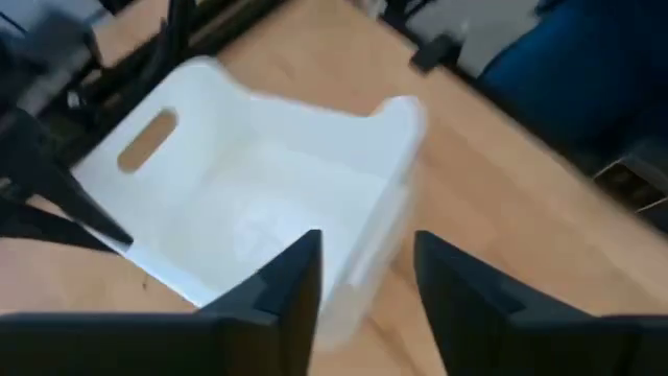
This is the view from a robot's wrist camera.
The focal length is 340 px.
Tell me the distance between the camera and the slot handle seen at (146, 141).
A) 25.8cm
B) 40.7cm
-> B
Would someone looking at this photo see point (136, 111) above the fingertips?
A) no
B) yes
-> B
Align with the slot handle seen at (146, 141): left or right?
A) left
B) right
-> A
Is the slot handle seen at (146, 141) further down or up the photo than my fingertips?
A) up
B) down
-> A
